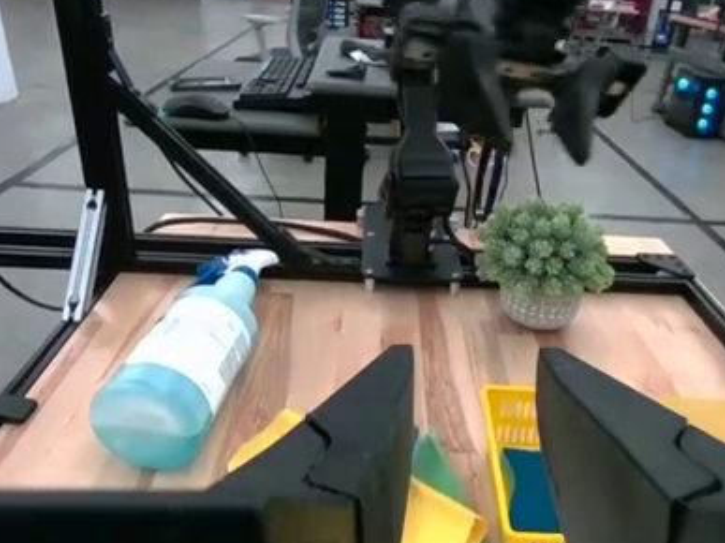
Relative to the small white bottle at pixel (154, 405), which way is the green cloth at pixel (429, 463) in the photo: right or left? Right
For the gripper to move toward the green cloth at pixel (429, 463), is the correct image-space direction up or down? Down
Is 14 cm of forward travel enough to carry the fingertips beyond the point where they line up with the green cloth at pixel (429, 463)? No
